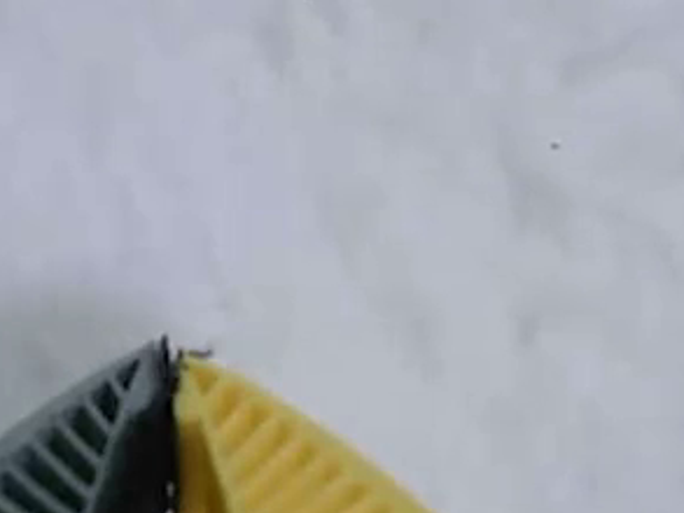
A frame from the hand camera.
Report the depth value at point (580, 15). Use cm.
14.5 centimeters
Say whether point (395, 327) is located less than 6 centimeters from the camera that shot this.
No
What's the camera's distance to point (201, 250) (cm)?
14.1 centimeters
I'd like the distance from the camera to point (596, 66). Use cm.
14.5 centimeters
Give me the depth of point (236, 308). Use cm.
14.0 centimeters
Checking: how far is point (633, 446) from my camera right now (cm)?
14.0 centimeters
